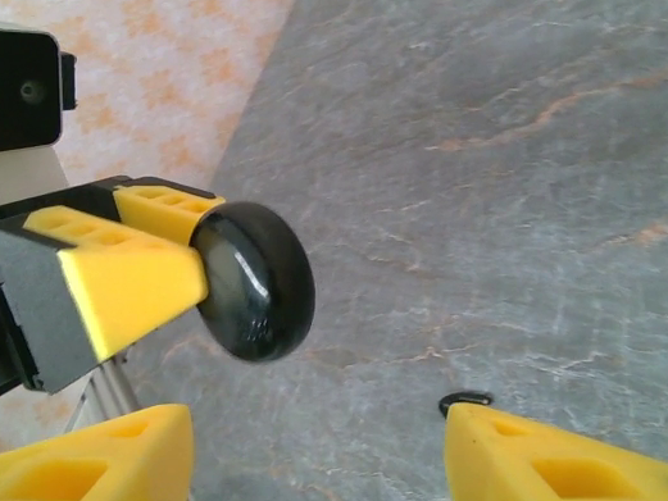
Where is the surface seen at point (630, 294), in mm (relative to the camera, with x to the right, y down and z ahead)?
(159, 23, 274)

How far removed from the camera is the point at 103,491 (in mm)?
61

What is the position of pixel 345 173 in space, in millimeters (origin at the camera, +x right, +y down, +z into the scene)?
(11, -74, 482)

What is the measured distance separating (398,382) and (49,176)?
0.26m

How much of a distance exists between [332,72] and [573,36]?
0.27 m

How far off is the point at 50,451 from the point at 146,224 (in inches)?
4.71

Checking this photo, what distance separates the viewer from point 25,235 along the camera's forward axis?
0.14 m

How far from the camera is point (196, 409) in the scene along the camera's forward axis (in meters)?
0.53

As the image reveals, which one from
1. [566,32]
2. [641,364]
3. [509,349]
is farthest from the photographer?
[566,32]

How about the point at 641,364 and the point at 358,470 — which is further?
the point at 358,470

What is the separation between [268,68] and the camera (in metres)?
0.68

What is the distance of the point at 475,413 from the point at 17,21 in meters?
0.70

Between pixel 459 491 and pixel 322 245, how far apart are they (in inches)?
15.33

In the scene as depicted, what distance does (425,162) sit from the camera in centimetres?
41.3

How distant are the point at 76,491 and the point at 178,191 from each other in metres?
0.14

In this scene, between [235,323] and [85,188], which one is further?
[85,188]

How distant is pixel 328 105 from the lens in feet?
1.78

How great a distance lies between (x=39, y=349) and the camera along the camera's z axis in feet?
0.52

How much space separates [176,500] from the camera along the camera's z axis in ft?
0.28

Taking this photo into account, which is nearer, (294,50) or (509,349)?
(509,349)

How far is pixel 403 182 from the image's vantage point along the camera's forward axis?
424mm

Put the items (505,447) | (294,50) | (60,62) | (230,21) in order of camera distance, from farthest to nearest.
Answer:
(230,21) > (294,50) > (60,62) > (505,447)

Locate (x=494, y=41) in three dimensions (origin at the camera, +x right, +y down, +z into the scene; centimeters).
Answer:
(12.9, -16.9, 40.3)
